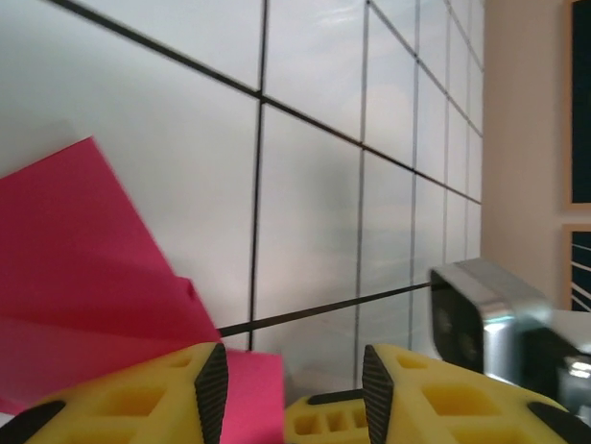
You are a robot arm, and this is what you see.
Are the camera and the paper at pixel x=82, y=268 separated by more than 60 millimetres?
Yep.

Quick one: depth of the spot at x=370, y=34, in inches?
The depth is 10.2 inches.

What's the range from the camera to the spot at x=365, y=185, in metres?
Maybe 0.252 metres.

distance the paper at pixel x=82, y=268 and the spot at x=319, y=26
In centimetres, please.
About 17.3 centimetres, straight-line.

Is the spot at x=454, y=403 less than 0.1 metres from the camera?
Yep.

